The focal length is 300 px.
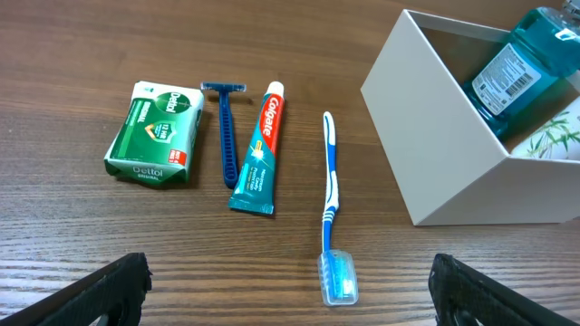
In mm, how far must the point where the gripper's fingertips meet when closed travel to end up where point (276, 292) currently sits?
119

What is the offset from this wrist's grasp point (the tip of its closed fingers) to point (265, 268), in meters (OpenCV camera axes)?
(-0.017, 0.041, 0.113)

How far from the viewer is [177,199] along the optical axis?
0.223 m

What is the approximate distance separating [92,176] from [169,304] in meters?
0.113

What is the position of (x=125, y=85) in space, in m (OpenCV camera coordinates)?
(-0.158, -0.075, 0.279)

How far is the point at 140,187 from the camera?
22.1cm

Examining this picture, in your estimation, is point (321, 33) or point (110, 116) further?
point (321, 33)

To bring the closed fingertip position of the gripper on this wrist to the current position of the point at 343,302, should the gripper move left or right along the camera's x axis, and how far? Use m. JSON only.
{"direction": "right", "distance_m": 0.037}

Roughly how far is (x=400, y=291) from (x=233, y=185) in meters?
0.152

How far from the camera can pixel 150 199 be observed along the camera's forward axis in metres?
0.218

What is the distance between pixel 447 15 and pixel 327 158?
0.519 m

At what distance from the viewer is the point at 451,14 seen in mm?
603

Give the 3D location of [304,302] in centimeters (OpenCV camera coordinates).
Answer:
(0.9, 9.5, 20.0)

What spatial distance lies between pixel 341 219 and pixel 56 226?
204 millimetres

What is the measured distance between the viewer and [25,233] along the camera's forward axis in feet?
0.607

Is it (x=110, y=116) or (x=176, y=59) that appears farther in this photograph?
(x=176, y=59)

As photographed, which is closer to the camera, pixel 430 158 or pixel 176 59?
pixel 430 158

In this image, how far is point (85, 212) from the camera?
0.201m

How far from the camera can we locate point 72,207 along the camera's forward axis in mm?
201

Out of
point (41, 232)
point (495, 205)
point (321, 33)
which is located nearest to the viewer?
point (41, 232)

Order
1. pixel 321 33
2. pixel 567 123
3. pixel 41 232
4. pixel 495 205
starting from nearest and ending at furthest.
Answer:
pixel 41 232 < pixel 495 205 < pixel 567 123 < pixel 321 33

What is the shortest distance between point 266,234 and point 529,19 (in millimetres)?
338

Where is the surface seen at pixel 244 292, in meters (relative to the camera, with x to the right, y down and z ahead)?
(-0.031, 0.086, 0.196)

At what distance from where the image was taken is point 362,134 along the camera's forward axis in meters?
0.316

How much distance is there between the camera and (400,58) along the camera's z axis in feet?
0.937

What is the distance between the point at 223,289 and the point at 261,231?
4.9cm

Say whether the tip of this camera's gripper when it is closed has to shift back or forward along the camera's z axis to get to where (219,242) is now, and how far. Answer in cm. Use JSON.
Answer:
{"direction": "forward", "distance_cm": 11.6}
